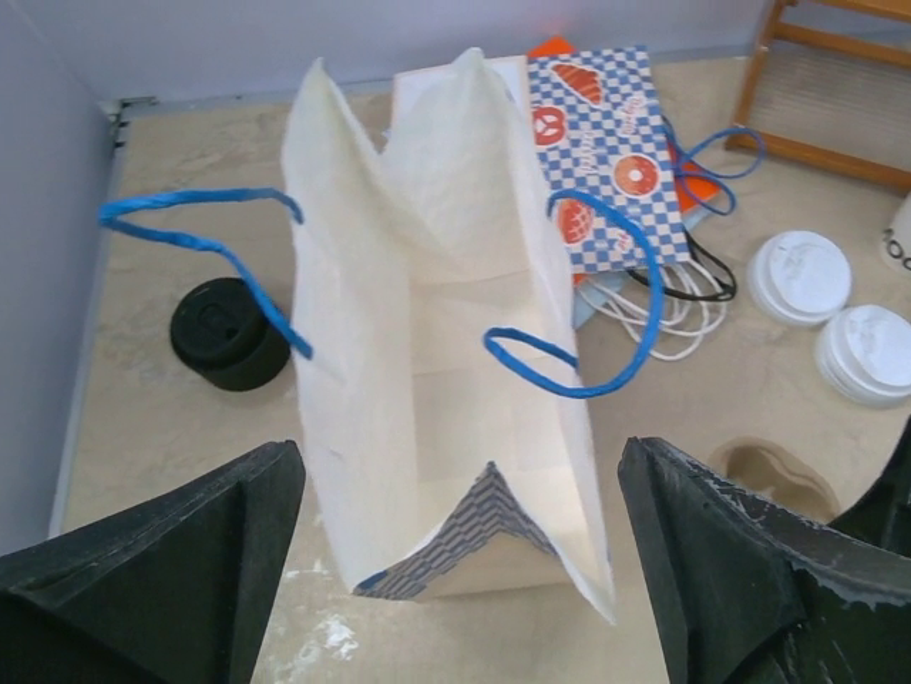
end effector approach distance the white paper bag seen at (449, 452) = 8 in
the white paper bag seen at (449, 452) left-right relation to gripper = Left
